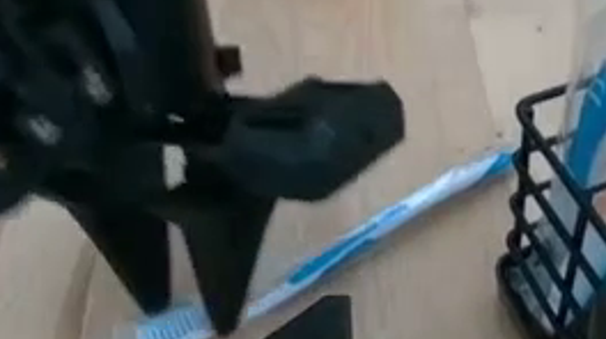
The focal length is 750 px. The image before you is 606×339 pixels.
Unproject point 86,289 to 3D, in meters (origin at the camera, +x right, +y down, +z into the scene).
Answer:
(-0.091, 0.052, 0.330)

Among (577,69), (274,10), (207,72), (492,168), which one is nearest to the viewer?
(577,69)

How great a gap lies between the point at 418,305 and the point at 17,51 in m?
0.17

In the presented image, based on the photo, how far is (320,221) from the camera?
1.093 feet

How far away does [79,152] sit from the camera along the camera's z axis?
0.22 meters

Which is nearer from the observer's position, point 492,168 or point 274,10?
point 492,168

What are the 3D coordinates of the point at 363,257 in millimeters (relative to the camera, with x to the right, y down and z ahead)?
(27, 38, 316)

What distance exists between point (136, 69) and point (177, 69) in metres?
0.01

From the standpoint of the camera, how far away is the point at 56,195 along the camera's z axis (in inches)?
10.74

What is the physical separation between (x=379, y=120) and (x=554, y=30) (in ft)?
0.71

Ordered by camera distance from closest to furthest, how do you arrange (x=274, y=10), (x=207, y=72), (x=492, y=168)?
(x=207, y=72) → (x=492, y=168) → (x=274, y=10)

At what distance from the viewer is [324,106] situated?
0.705 ft

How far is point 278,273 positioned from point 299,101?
11.5cm

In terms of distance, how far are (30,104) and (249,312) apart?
0.14m

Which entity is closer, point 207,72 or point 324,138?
point 324,138

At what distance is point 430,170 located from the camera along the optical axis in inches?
13.47

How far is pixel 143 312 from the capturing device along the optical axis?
308mm

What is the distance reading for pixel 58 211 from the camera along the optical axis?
363 millimetres

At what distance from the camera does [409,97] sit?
378mm

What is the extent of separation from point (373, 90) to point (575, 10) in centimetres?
23.0

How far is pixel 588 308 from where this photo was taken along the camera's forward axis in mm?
231

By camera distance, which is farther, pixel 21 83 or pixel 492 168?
pixel 492 168

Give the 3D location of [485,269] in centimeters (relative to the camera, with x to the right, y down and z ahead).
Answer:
(7.6, 4.2, 30.1)
